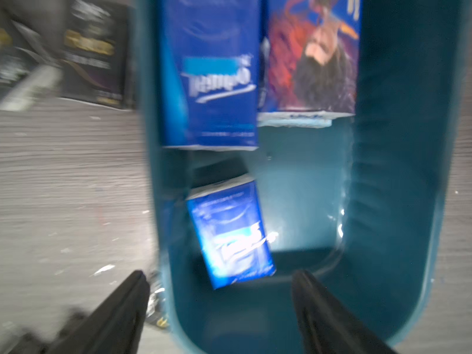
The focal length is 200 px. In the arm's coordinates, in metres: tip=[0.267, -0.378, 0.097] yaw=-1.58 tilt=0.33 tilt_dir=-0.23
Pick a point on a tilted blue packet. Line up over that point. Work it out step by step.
Tilted blue packet: at (231, 236)
Going straight down, the gripper lands at: (211, 237)
Error right in the picture: about 0.014 m
Error up in the picture: about 0.000 m
Picture right, in the arm's axes = (cos(yaw), sin(yaw)) = (cos(-1.58), sin(-1.58)) = (-0.009, -1.000)
Picture up, in the arm's axes = (-sin(yaw), cos(yaw)) = (1.000, -0.009)
Move = error right * picture right + error up * picture up = 0.014 * (-0.009, -1.000) + 0.000 * (1.000, -0.009) = (0.000, -0.014) m
Target = tip + move = (0.267, -0.378) + (0.000, -0.014) = (0.267, -0.392) m
Length of the move = sqrt(0.000^2 + (-0.014)^2) = 0.014 m
Lined up already (within 0.02 m)? 0.014 < 0.02, so yes
